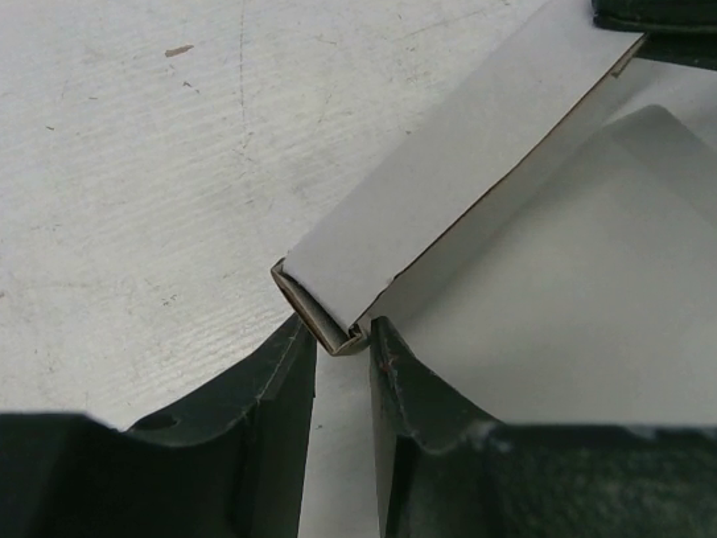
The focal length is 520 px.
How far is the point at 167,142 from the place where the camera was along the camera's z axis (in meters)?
0.216

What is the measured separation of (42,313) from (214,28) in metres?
0.140

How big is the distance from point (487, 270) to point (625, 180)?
0.071 metres

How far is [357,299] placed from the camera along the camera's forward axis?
0.417 ft

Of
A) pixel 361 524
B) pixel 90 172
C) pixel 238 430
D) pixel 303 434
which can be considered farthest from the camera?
pixel 90 172

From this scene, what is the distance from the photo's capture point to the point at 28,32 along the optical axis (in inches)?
8.94

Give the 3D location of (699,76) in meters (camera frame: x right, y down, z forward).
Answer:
(0.149, -0.084, 0.224)

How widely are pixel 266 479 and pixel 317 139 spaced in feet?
0.537

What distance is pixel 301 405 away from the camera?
4.53 inches

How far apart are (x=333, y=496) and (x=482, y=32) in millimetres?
201

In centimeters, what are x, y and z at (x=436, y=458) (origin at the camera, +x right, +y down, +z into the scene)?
(0.6, 1.4, 3.9)

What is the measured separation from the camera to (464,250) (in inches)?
8.12

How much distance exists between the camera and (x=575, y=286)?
0.668 feet

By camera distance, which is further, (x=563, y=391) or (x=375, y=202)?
(x=563, y=391)

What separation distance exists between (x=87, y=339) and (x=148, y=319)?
0.079 feet

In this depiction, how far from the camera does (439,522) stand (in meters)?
0.039

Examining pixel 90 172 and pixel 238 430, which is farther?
pixel 90 172

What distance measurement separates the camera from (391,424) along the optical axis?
7.4 centimetres

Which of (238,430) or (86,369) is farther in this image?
(86,369)

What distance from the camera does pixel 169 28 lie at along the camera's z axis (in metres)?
0.228

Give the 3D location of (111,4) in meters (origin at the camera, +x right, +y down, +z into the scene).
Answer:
(-0.111, -0.119, 0.230)

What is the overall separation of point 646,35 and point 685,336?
0.124 meters

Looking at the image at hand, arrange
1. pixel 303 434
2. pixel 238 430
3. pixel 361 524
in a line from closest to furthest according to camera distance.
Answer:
pixel 238 430, pixel 303 434, pixel 361 524
